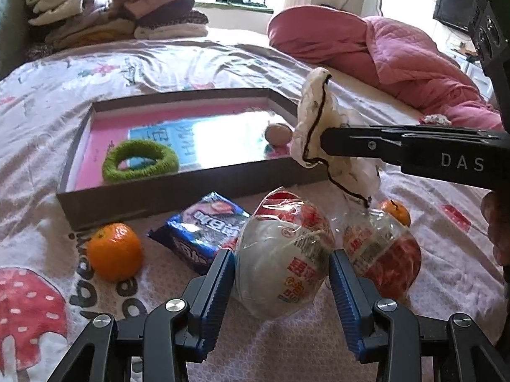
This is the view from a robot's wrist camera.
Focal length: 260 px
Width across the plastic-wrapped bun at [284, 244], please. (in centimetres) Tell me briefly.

Measured across, the plastic-wrapped bun at [284, 244] comes to 4.6 cm.

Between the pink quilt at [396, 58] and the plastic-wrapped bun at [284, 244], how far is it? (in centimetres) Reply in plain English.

Straight-line distance, the plastic-wrapped bun at [284, 244] to the pink quilt at [396, 58]: 80.2 cm.

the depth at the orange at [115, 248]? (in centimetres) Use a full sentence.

From where the picture was taken, the orange at [115, 248] is about 13.3 cm away.

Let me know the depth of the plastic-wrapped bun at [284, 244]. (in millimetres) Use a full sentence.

From the lens, the plastic-wrapped bun at [284, 244] is about 114 mm away.

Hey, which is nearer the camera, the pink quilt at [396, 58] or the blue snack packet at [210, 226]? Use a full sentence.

Comparing the pink quilt at [396, 58] with the blue snack packet at [210, 226], the nearer to the camera is the blue snack packet.

